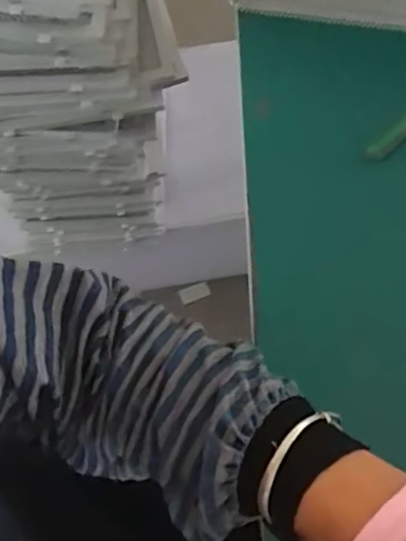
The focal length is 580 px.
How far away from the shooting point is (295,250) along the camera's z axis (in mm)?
600

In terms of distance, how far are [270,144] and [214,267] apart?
0.482 metres

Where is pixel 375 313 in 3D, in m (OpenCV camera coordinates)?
(0.178, 0.044, 0.581)

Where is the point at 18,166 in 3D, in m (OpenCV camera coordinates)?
(-0.240, -0.138, 0.777)

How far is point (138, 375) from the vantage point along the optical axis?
0.292 metres

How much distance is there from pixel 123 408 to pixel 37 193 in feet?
2.003

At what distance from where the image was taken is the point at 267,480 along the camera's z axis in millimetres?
258

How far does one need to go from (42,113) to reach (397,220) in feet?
1.236

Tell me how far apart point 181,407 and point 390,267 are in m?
0.350

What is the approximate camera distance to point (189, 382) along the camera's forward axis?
0.289 metres

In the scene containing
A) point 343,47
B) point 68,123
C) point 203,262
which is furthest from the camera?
point 203,262

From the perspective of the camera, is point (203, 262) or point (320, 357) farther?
point (203, 262)

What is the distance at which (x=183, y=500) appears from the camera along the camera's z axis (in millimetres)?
287

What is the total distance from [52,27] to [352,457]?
0.415 m

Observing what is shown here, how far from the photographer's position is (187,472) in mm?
283

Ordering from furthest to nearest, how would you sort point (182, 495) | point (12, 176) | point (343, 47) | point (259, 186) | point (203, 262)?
point (203, 262)
point (12, 176)
point (259, 186)
point (343, 47)
point (182, 495)

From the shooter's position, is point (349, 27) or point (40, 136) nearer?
point (349, 27)

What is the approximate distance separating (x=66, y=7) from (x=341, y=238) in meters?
0.330

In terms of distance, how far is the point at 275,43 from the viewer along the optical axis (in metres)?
0.500

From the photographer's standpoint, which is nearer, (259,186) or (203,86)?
(259,186)

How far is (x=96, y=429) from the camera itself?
0.309m

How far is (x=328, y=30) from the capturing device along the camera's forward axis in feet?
1.634

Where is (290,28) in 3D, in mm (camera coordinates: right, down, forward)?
(79, -215, 498)
